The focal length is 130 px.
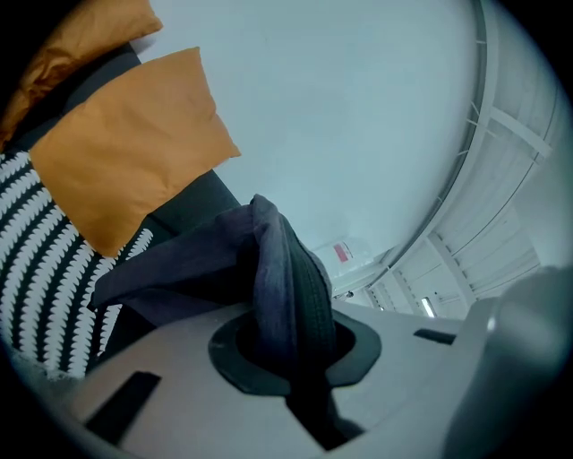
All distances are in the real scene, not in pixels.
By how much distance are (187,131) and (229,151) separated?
0.465 feet

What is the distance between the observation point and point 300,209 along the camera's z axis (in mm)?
775

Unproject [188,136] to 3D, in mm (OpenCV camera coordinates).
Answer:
(-253, -234, 257)

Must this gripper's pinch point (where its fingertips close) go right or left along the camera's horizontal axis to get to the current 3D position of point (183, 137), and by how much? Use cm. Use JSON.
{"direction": "left", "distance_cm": 26.8}

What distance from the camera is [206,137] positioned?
0.963 feet

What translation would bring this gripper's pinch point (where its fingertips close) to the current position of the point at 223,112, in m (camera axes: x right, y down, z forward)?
(-0.223, -0.440, 0.231)

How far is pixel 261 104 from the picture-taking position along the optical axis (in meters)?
0.357

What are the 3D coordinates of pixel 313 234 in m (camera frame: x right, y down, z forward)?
(0.192, 0.042, 0.997)

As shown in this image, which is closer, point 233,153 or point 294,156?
point 233,153

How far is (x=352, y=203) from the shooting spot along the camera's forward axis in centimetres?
85.7

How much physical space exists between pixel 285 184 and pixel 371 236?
3.922 feet

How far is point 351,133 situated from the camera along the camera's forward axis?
50.4 centimetres

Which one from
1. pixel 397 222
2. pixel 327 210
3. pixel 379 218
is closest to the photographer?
pixel 327 210

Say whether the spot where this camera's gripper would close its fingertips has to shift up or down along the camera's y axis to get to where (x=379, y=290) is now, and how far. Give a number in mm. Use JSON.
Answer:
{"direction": "down", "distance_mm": 2206}

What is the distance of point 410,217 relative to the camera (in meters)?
1.355

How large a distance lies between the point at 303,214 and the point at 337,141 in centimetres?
44.4

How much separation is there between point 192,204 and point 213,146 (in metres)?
0.266

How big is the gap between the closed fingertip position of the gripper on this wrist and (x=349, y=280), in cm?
371.3

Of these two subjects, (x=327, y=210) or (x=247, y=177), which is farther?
(x=327, y=210)

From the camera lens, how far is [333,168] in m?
0.629

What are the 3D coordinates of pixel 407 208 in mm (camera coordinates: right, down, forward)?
(1274, -218, 1157)

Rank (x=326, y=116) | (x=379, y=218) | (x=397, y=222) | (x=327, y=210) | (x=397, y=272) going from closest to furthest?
(x=326, y=116)
(x=327, y=210)
(x=379, y=218)
(x=397, y=222)
(x=397, y=272)

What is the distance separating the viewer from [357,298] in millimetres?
4841

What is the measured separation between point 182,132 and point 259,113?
0.265m

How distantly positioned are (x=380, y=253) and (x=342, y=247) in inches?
58.83

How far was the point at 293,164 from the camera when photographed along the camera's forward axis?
1.848ft

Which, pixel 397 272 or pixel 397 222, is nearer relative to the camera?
pixel 397 222
